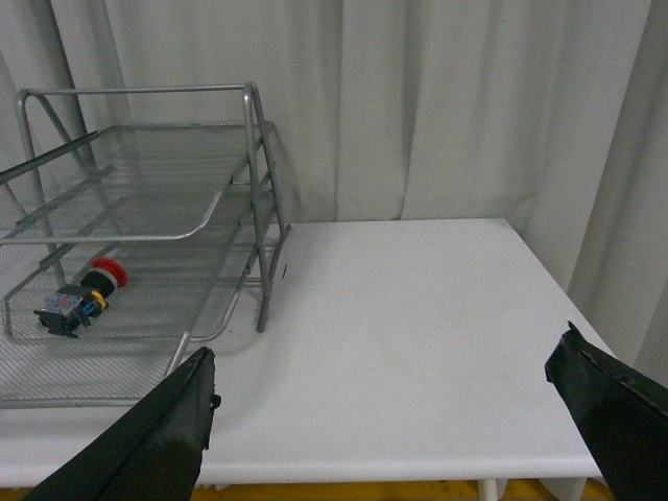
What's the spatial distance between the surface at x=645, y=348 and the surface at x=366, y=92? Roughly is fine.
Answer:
63 cm
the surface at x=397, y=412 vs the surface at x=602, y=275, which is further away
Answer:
the surface at x=602, y=275
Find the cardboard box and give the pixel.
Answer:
not in view
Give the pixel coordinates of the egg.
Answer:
not visible
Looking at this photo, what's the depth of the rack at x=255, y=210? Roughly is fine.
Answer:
49 cm
